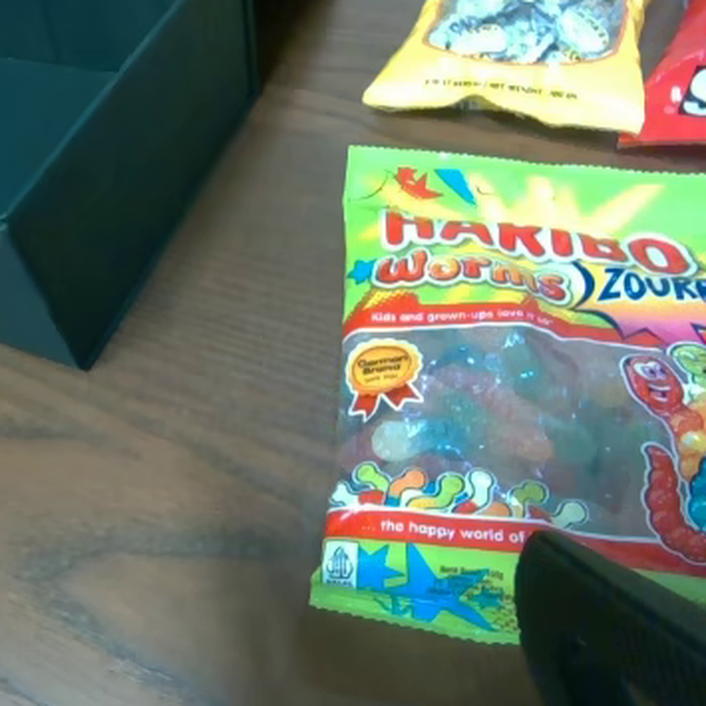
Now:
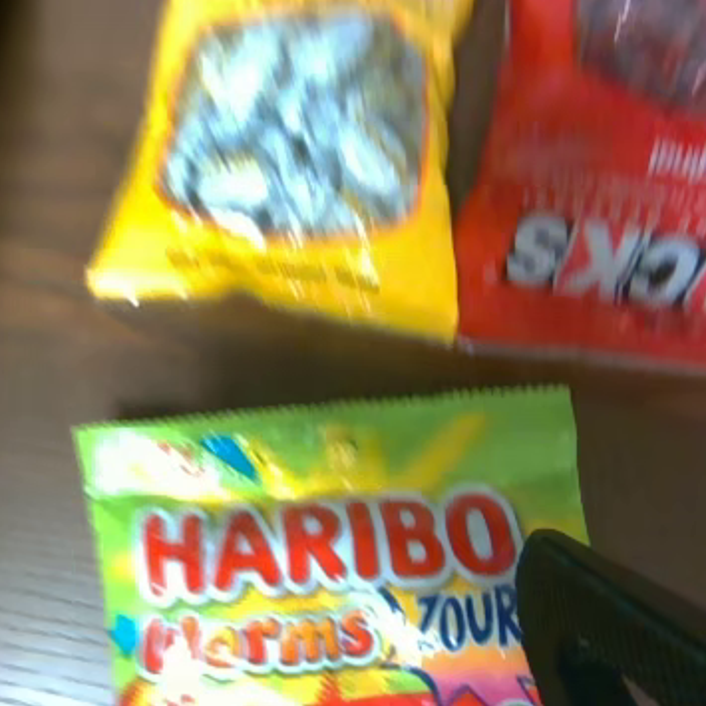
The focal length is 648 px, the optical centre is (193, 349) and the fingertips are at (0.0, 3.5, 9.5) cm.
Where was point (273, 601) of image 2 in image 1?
[486, 250]
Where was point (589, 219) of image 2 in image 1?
out of view
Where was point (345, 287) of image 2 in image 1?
[556, 100]
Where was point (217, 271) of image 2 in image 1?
[460, 88]
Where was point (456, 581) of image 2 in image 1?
[636, 269]
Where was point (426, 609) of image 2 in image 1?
[612, 275]
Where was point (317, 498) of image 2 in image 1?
[522, 221]
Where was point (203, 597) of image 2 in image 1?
[431, 241]
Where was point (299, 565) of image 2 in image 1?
[507, 240]
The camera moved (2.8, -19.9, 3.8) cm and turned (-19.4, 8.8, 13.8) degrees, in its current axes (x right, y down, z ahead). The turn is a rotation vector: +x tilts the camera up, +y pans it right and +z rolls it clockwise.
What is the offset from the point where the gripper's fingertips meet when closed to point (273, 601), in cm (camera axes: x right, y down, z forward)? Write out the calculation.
In image 1: (486, 250)
Lens distortion: small
With the camera's turn undone = (486, 250) rotated by (19.4, -8.8, -13.8) degrees = (342, -46)
Parallax in y = -46 - 601 = -647 px
Pixels from centre = -46 - 349 = -395 px
Depth = (focal length · move down - pixels from centre · move ahead) / parallax = (648 · (-19.9) - (-395) · 3.8) / (-647) = (-12895.2 - (-1501)) / (-647) = -11394.2 / (-647) = 17.6 cm
Right of the camera = (x - centre x) · depth / focal length = (273 - 193) · 17.6 / 648 = 2.2 cm
Down from the camera = (y - centre y) · depth / focal length = (601 - 349) · 17.6 / 648 = 6.8 cm
From the fingertips = (right, down, depth) - fingertips = (2.2, 6.8, 17.6) - (0.0, 3.5, 9.5) = (2.2, 3.3, 8.1) cm
If I closed now, would that point be between the fingertips? no
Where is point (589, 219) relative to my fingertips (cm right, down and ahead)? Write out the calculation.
In image 1: out of view, so can't triangulate
Depth by eye ≈ 18.2 cm
Right of the camera ≈ 11.3 cm
Down from the camera ≈ -3.7 cm
From the fingertips = (right, down, depth) - fingertips = (11.3, -3.7, 18.2) - (0.0, 3.5, 9.5) = (11.3, -7.2, 8.7) cm
If I closed now, would that point be between the fingertips? no
